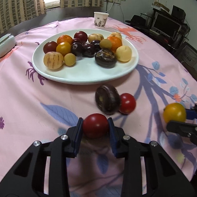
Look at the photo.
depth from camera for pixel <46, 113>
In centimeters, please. That's 12.2 cm.
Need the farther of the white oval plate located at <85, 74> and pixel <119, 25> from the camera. Pixel <119, 25> is further.
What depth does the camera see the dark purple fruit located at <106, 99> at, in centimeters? About 11.6 cm.
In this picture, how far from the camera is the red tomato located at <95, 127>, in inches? It's 3.9 in away.
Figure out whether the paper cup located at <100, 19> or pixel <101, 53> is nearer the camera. That would be pixel <101, 53>.
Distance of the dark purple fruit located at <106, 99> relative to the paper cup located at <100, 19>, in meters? Roughly 0.411 m in a straight line.
